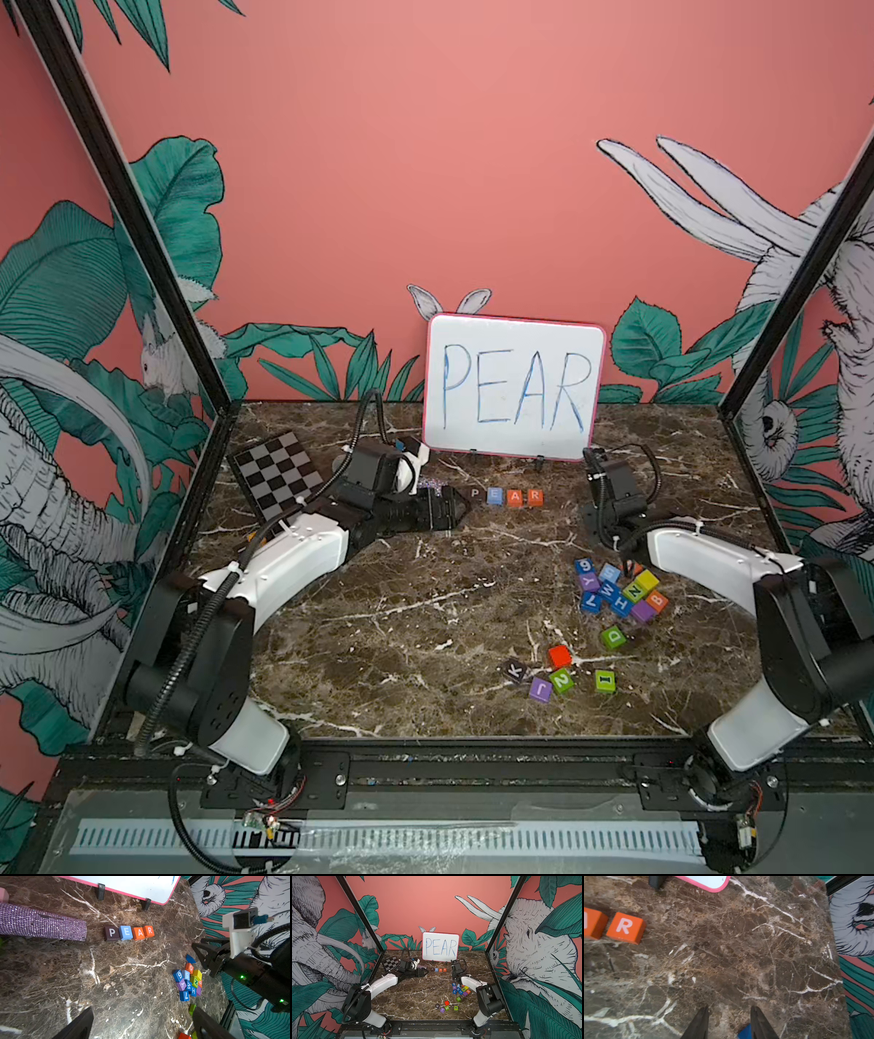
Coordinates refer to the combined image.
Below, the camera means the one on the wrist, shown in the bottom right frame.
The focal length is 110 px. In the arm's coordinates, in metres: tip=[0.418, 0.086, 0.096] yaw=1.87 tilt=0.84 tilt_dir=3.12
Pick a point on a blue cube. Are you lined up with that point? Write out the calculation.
Blue cube: pixel (744, 1035)
Spot straight below the gripper: (710, 1002)
Offset right in the image ~ 0.057 m
Offset up in the image ~ -0.044 m
Image right, in the arm's axes = (cos(yaw), sin(yaw)) = (cos(1.87), sin(1.87)) = (-0.295, 0.956)
Image up, in the arm's axes = (-sin(yaw), cos(yaw)) = (-0.956, -0.295)
Move = offset right * image right + offset up * image up = 0.057 * (-0.295, 0.956) + (-0.044) * (-0.956, -0.295) = (0.025, 0.067) m
New position = tip + move = (0.418, 0.086) + (0.025, 0.067) = (0.443, 0.153) m
Length of the move = sqrt(0.025**2 + 0.067**2) = 0.072 m
Lined up (within 0.02 m)? 0.072 >= 0.02, so no
